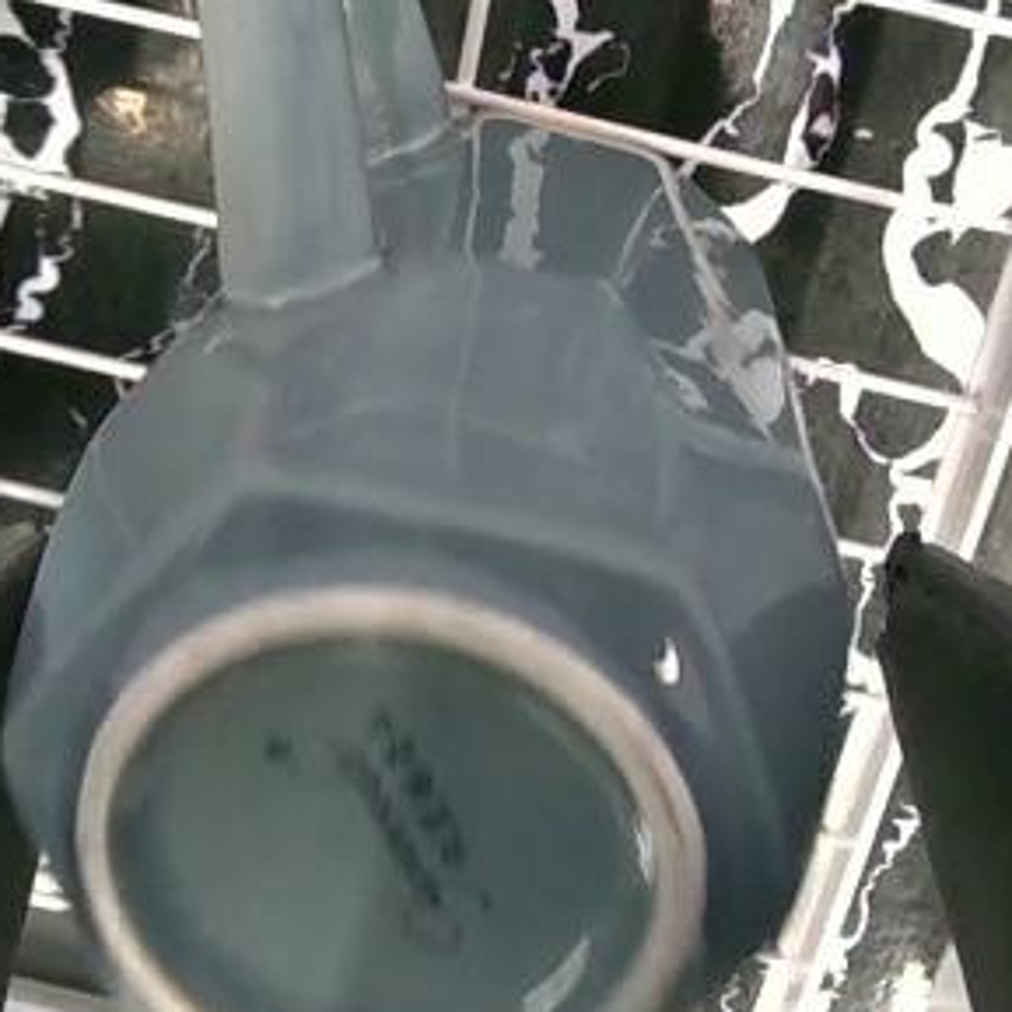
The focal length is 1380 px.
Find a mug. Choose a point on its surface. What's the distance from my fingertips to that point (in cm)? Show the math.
Where the fingertips would meet: at (480, 579), depth ~ 14.9 cm
Mug: at (425, 691), depth ~ 9.7 cm
Ahead = object depth - fingertip depth = 9.7 - 14.9 = -5.2 cm
Right of the fingertips ~ -0.3 cm
Down from the fingertips ~ 0.1 cm
Total distance = sqrt(ahead**2 + right**2 + down**2) = sqrt((-5.2)**2 + (-0.3)**2 + 0.1**2) = 5.2 cm
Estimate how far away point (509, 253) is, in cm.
13.5
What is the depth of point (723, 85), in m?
0.23
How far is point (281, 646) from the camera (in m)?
0.10
